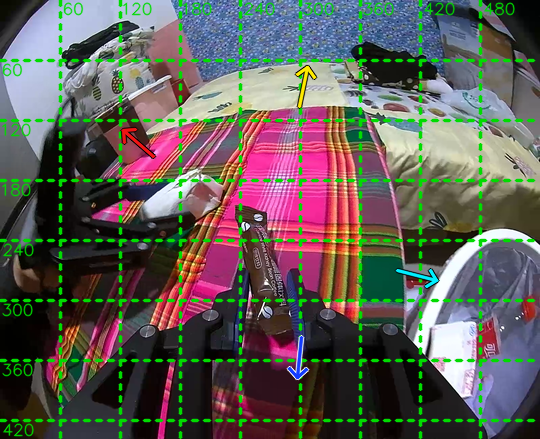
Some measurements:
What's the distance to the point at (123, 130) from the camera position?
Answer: 31.3 cm.
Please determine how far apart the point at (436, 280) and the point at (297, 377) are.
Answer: 11.5 cm.
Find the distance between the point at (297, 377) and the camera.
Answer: 10.2 cm.
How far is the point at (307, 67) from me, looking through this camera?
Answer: 89.8 cm.
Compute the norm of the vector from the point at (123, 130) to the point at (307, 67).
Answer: 103.9 cm.
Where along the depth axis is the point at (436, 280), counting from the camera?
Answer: 10.6 cm.
